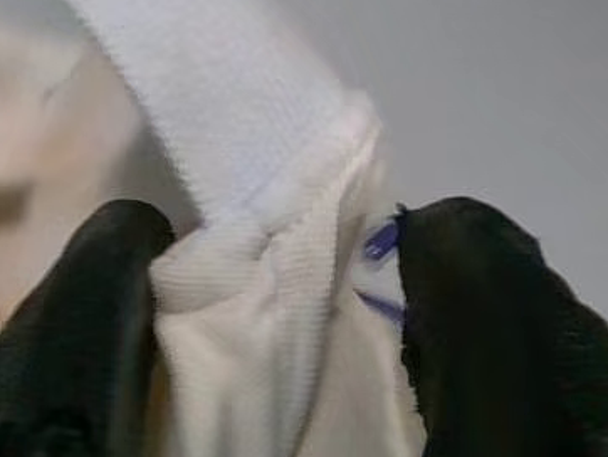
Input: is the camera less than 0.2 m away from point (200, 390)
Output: yes
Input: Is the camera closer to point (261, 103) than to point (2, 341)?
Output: no
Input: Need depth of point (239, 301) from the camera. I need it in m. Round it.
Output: The camera is 0.08 m from point (239, 301).
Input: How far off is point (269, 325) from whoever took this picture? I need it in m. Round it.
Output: 0.08 m or so.
